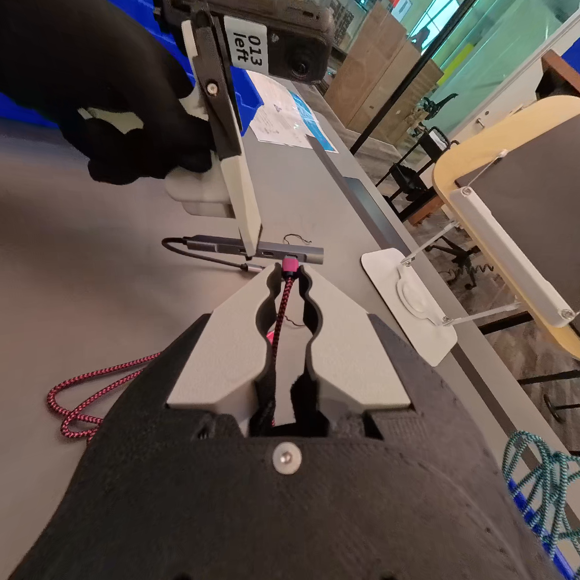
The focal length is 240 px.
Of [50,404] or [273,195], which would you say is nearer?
[50,404]

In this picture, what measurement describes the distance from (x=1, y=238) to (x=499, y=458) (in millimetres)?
655

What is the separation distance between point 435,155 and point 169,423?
2.167m

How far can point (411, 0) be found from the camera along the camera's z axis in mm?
4285

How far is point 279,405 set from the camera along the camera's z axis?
24.1cm

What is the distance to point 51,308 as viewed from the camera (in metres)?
0.186

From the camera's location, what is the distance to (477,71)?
3610 millimetres

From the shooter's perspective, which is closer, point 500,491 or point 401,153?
point 500,491

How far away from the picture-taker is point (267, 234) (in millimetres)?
354

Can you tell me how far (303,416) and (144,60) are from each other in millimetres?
295

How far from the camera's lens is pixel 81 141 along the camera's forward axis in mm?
167

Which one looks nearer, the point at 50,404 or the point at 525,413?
the point at 50,404

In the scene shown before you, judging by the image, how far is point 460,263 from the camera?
2.436m

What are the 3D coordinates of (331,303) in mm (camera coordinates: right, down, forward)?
(17, 6, 100)

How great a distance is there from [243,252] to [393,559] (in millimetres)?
172

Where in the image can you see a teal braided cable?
(542, 480)

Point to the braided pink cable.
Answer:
[282,314]

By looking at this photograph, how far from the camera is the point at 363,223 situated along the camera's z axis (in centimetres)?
52.9

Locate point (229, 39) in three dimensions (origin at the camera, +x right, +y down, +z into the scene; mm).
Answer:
(-45, -186, 181)
